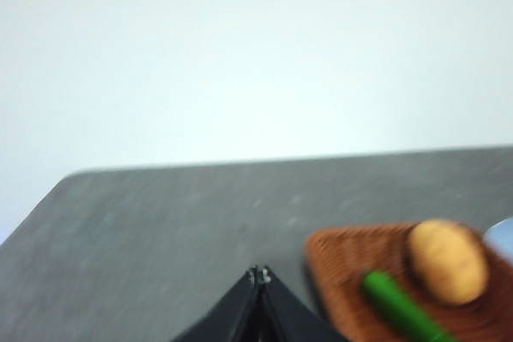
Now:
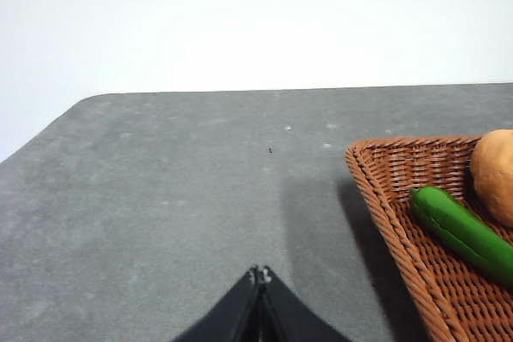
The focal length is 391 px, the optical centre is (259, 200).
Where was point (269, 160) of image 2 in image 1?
[241, 238]
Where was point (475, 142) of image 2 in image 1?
[411, 229]
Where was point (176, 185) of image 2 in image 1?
[159, 269]
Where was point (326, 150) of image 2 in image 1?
[291, 227]
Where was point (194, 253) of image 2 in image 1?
hidden
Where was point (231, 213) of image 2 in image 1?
[209, 297]
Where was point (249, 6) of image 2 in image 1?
[218, 94]
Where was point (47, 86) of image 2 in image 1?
[30, 166]
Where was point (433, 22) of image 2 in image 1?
[379, 103]
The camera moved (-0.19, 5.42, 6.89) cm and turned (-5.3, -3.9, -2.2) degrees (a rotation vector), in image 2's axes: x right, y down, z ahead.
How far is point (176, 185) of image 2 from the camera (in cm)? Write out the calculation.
Same point in image 1: (159, 269)
Lens distortion: small
Corrected for the turn = (159, 269) rotated by (5.3, 3.9, 2.2) degrees = (186, 228)
Parallax in y = 228 - 185 = 43 px
Pixels from centre = 228 - 200 = 28 px
Depth = (focal length * move down - pixels from centre * move ahead) / parallax = (391 * 5.42 - 28 * 6.89) / 43 = (2119.22 - 192.92) / 43 = 1926.3 / 43 = 44.8 cm
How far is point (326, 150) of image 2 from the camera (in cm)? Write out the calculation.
Same point in image 1: (291, 227)
Lens distortion: small
Corrected for the turn = (291, 227) rotated by (5.3, 3.9, 2.2) degrees = (318, 193)
Parallax in y = 193 - 150 = 43 px
Pixels from centre = 193 - 200 = -7 px
Depth = (focal length * move down - pixels from centre * move ahead) / parallax = (391 * 5.42 - (-7) * 6.89) / 43 = (2119.22 - (-48.23)) / 43 = 2167.45 / 43 = 50.4 cm
